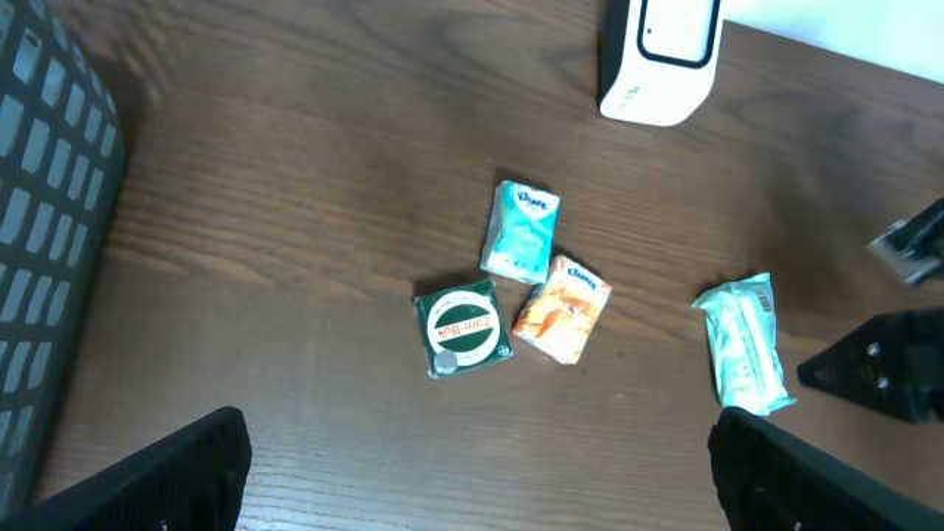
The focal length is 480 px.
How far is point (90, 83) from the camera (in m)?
0.283
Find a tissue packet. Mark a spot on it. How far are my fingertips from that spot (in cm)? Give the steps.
Where the fingertips would meet: at (471, 436), depth ~ 9.5 cm
Tissue packet: at (735, 304), depth ~ 41.8 cm
Forward = object depth - fingertip depth = 41.8 - 9.5 = 32.3 cm
Right of the fingertips ~ 22.8 cm
Down from the fingertips ~ -0.1 cm
Distance = sqrt(forward**2 + right**2 + down**2) = sqrt(32.3**2 + 22.8**2 + (-0.1)**2) = 39.5 cm
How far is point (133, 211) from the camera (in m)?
0.349
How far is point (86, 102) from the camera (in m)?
0.280
